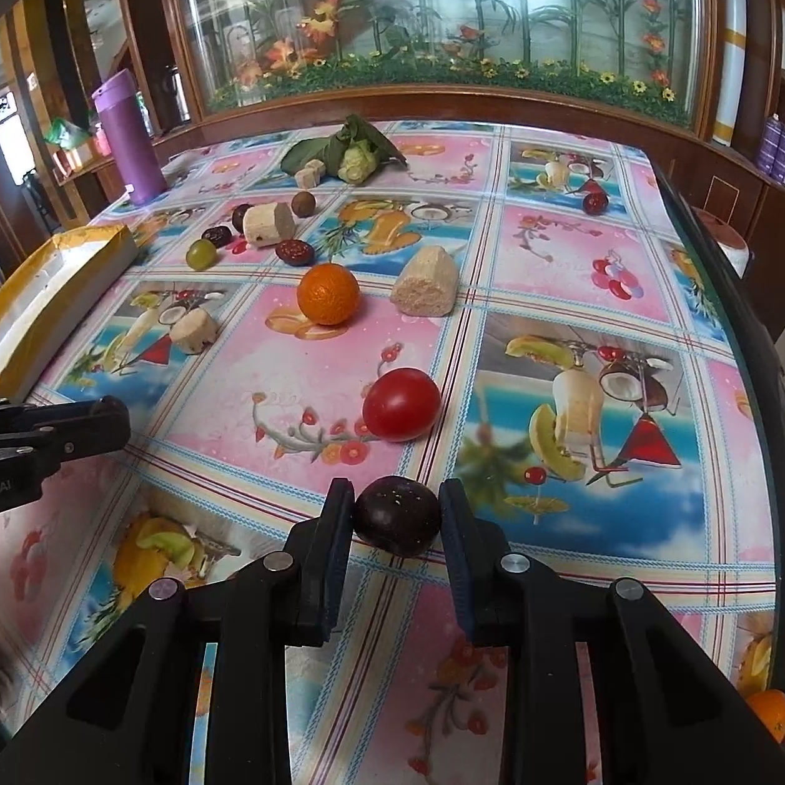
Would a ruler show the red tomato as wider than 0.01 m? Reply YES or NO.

YES.

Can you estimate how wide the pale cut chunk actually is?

~0.033 m.

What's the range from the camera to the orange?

~0.195 m.

